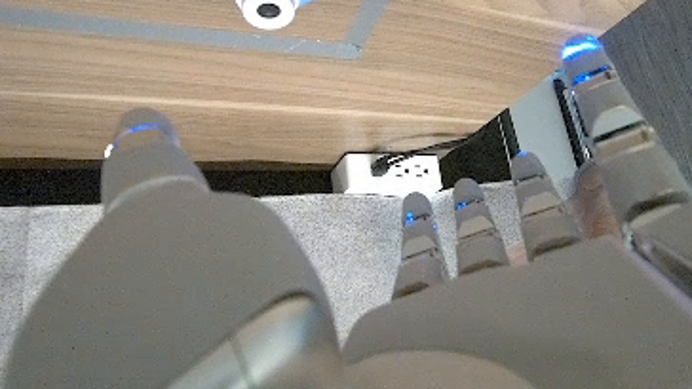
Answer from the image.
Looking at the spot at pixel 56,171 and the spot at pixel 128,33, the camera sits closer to the spot at pixel 128,33.
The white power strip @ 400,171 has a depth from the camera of 55.9 cm.
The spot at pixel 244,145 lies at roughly 49.7 cm from the camera.
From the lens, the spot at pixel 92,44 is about 30.8 cm away.
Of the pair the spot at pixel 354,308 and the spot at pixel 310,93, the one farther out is the spot at pixel 354,308.
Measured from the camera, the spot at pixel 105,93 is 37.1 cm away.
